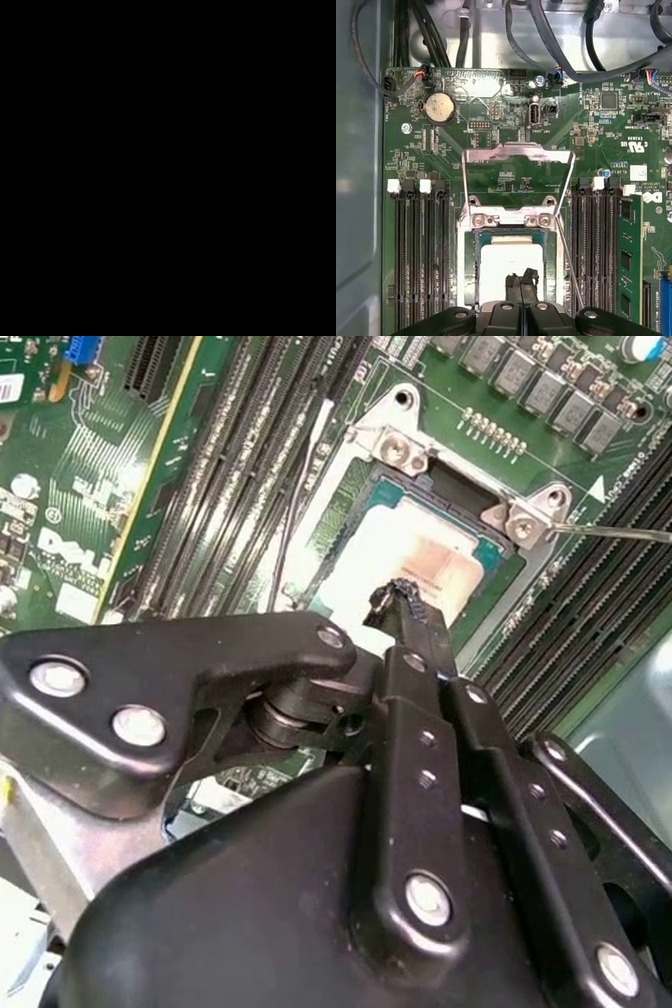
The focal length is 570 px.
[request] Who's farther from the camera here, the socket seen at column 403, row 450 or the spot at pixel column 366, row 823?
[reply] the socket seen at column 403, row 450
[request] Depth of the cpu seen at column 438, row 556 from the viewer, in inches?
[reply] ~7.0 inches
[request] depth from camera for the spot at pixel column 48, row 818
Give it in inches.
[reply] ~2.7 inches
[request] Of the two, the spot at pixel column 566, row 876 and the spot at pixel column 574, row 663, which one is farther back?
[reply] the spot at pixel column 574, row 663
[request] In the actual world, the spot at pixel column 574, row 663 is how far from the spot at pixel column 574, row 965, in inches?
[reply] ~5.9 inches
